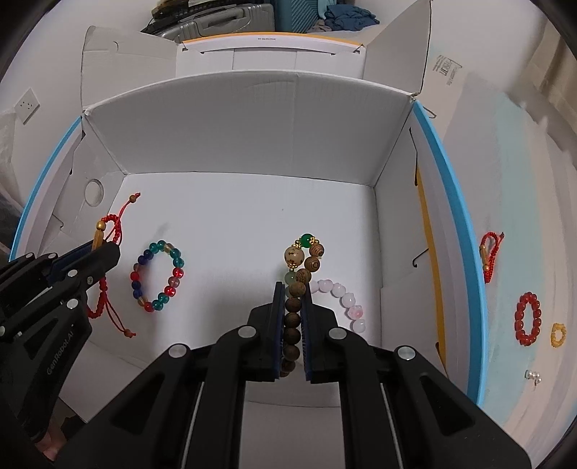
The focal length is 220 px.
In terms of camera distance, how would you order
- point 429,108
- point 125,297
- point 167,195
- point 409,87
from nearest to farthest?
point 409,87, point 125,297, point 167,195, point 429,108

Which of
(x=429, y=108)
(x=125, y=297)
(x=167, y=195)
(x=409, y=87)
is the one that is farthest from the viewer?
(x=429, y=108)

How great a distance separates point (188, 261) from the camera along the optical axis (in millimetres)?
189

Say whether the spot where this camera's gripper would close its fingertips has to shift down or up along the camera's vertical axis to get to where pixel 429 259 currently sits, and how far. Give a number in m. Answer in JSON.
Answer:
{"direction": "up", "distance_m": 0.022}

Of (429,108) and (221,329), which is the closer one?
(221,329)

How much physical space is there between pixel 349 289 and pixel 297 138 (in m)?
0.141

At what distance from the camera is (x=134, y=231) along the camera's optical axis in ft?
0.654

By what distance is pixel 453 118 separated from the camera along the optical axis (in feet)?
1.130

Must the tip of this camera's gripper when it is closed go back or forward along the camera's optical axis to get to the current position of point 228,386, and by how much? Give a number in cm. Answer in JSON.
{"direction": "back", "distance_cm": 8.0}

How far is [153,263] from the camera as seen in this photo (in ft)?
0.607

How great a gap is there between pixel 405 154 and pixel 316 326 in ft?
0.481

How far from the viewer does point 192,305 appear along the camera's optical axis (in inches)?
6.79

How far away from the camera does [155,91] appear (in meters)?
0.135

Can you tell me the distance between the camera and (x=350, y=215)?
0.215 m

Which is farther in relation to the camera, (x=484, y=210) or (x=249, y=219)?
(x=484, y=210)

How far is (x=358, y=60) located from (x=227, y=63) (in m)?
0.226

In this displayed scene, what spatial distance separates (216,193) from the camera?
0.727 feet

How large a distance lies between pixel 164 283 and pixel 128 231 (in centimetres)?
8.5

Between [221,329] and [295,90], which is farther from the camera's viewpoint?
[221,329]

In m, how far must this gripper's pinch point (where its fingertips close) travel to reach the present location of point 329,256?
0.076

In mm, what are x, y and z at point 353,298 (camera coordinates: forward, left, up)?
(180, -50, -54)

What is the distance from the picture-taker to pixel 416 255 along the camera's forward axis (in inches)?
5.15

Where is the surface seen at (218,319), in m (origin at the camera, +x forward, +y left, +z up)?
(0.169, 0.064, -0.071)

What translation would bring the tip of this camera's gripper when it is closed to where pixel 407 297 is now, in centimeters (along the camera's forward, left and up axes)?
(0.7, -7.7, -0.7)

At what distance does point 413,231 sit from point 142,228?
0.256 m

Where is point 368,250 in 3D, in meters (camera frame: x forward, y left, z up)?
(0.200, -0.069, -0.014)

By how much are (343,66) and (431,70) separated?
1.597 feet
